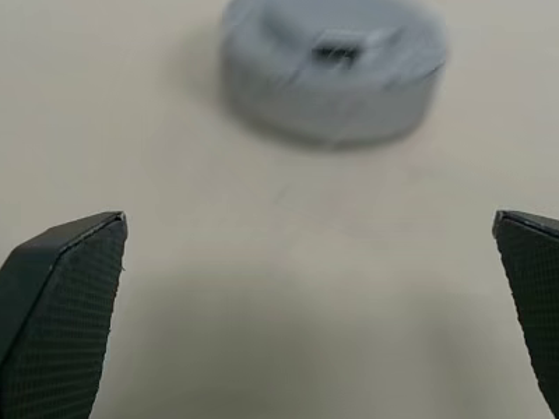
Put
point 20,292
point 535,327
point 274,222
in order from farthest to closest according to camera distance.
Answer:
point 274,222, point 535,327, point 20,292

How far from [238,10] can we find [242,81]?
0.099 feet

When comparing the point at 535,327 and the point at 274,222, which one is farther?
the point at 274,222

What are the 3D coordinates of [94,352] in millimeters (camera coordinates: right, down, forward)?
(-28, 21, 82)

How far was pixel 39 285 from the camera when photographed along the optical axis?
6.7 centimetres

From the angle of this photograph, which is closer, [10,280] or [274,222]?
[10,280]

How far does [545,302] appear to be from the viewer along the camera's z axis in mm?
87

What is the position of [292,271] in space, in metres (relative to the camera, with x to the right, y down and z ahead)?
(0.003, 0.016, 0.143)

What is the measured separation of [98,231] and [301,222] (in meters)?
0.083

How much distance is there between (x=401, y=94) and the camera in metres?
0.181

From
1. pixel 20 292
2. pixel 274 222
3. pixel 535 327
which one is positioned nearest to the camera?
pixel 20 292

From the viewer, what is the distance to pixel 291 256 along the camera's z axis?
14.9 centimetres

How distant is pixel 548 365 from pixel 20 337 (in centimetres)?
7.4

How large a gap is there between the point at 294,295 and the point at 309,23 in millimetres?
98

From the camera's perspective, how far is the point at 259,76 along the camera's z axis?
180mm

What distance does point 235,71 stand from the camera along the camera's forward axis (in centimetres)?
18.9

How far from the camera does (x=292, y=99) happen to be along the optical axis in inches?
7.05

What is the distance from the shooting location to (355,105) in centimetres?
17.8

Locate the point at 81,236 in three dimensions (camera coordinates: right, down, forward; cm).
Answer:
(-2.9, 0.4, 8.2)

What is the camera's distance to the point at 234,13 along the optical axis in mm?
196

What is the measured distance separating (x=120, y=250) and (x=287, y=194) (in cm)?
8.1

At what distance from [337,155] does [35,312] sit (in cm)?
13.8
